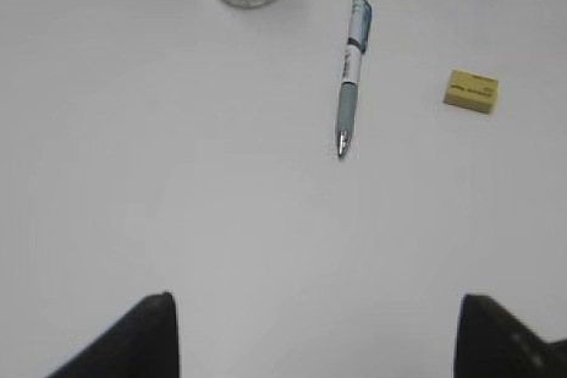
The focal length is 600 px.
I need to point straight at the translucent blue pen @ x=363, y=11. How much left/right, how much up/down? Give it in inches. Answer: Right: 1.6 inches; up: 1.2 inches
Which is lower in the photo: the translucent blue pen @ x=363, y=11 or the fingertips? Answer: The fingertips
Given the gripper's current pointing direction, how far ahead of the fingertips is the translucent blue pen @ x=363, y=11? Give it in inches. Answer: 14.1 inches
